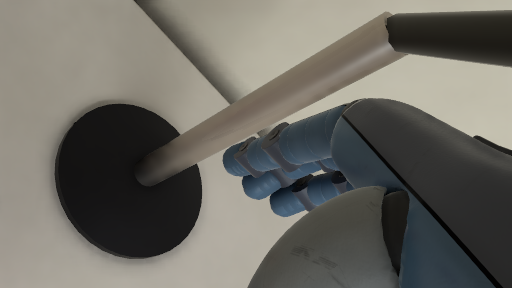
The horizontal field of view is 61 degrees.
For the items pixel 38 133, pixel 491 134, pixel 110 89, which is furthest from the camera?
pixel 491 134

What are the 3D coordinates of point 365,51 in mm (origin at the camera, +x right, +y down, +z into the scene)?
(80, -68, 317)

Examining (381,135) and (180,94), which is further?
(180,94)

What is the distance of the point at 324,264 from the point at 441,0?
1.846 ft

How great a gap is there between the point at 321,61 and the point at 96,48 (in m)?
0.360

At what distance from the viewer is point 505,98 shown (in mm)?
610

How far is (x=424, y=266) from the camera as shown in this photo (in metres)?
0.067

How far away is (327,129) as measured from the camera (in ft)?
0.421

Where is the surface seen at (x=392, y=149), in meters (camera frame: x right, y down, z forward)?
(0.029, 0.001, 0.091)

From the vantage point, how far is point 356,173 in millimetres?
99

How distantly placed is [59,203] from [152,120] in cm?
16.6

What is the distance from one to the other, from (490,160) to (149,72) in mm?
598

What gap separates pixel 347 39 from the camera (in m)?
0.328

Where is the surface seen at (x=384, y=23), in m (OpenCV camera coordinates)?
(0.091, -0.086, 0.307)

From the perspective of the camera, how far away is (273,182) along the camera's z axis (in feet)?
0.603

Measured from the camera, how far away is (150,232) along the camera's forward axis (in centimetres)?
51.7

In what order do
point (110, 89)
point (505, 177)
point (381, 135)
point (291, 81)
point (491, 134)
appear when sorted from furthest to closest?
1. point (491, 134)
2. point (110, 89)
3. point (291, 81)
4. point (381, 135)
5. point (505, 177)

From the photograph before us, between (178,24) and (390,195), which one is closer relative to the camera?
(390,195)

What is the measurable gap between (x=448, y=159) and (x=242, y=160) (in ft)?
0.328

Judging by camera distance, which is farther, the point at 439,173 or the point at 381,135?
the point at 381,135

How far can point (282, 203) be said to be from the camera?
18.8 centimetres

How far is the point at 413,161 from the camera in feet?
0.274

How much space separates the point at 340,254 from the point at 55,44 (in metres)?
0.547
